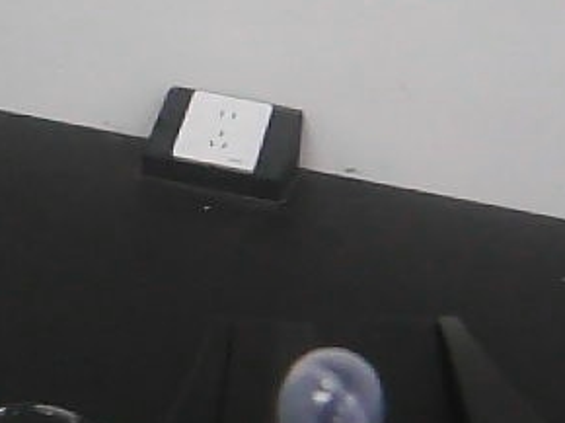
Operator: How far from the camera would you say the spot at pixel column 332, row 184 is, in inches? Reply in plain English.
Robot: The spot at pixel column 332, row 184 sits 39.0in from the camera.
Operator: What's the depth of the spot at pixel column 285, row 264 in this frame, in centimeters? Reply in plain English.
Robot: Measured from the camera, the spot at pixel column 285, row 264 is 84.4cm away.
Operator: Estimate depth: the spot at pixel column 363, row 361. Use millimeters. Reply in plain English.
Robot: The camera is separated from the spot at pixel column 363, row 361 by 100mm.
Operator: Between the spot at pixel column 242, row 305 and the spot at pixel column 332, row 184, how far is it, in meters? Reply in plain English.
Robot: The actual distance between the spot at pixel column 332, row 184 and the spot at pixel column 242, row 305 is close to 0.249m.
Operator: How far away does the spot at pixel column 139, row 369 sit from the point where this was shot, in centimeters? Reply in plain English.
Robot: The spot at pixel column 139, row 369 lies at roughly 69.7cm from the camera.
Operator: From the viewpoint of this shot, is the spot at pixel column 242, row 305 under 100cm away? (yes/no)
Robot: Yes
